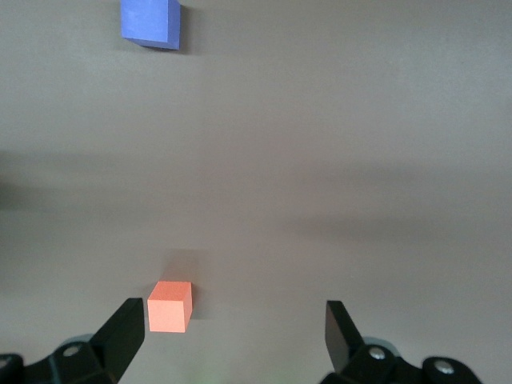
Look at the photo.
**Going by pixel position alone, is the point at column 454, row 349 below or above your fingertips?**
below

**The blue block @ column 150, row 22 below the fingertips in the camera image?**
no

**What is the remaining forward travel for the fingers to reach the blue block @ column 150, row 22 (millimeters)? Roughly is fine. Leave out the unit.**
257

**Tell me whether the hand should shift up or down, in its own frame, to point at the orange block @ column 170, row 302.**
down

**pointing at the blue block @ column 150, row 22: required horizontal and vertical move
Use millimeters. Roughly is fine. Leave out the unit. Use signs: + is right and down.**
-124, -249

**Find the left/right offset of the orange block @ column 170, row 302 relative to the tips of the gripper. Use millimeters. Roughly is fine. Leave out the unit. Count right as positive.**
-132

